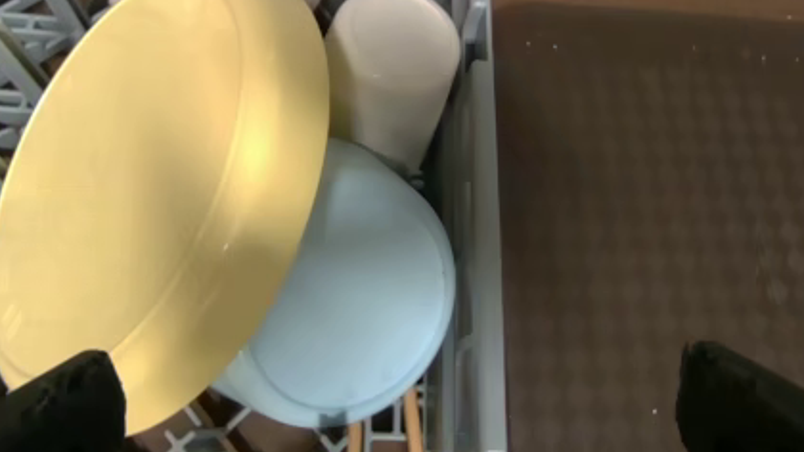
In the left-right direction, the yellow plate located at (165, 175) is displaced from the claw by 3 in to the left.
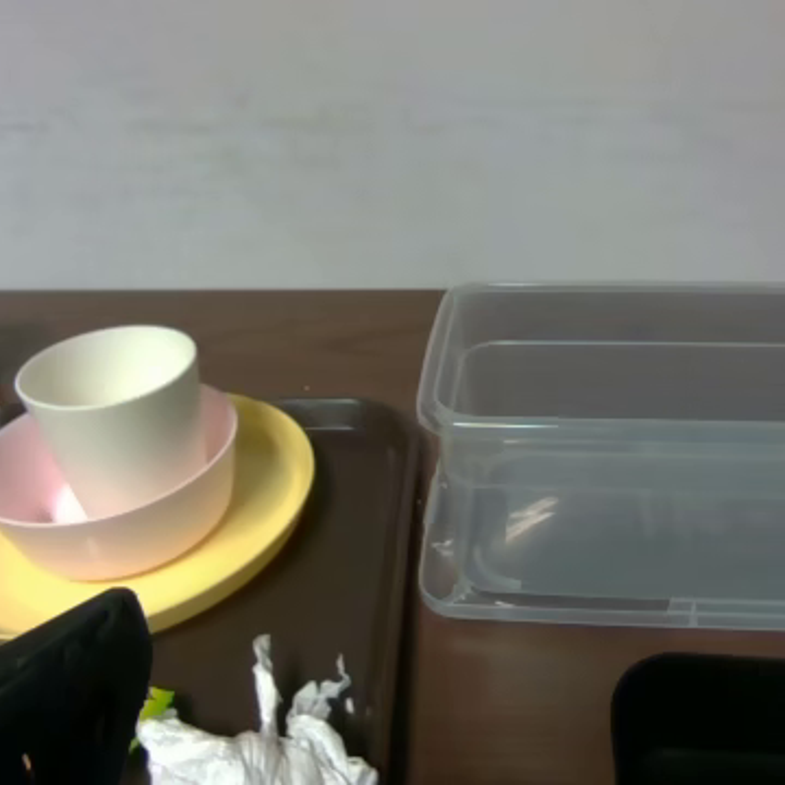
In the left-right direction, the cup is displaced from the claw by 7 in to the left.
